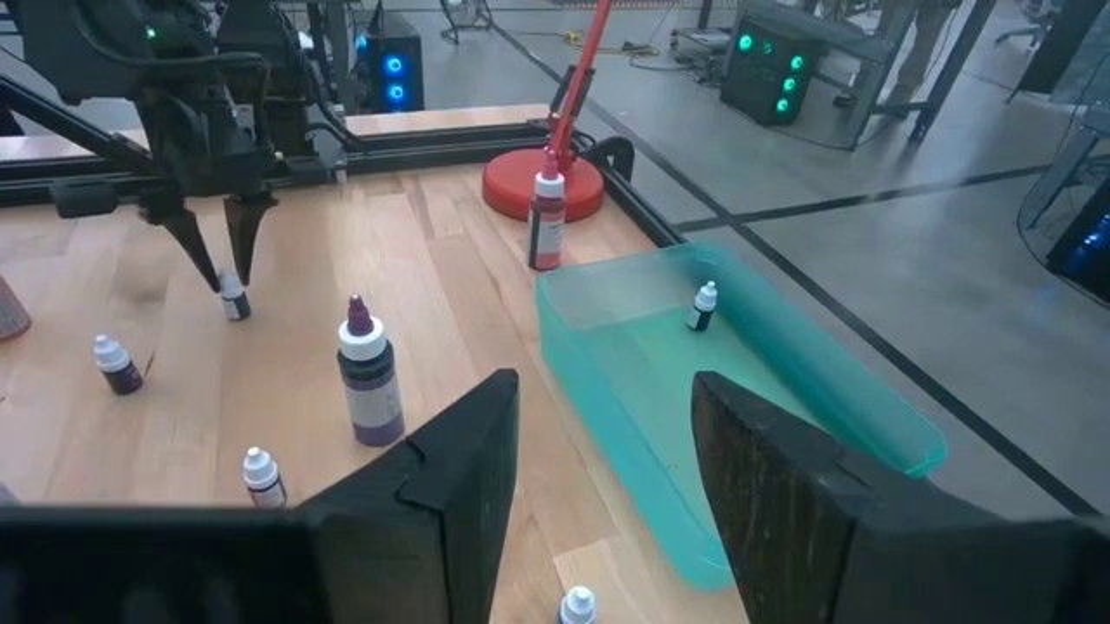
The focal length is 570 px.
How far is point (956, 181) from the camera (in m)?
2.860
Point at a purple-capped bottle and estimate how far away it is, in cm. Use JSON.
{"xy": [368, 370], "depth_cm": 35.0}
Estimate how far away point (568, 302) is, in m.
0.477
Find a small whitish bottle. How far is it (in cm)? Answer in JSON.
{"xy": [261, 467], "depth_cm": 33.0}
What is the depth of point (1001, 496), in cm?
139.3
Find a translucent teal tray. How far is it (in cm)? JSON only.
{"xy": [626, 356], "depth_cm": 48.5}
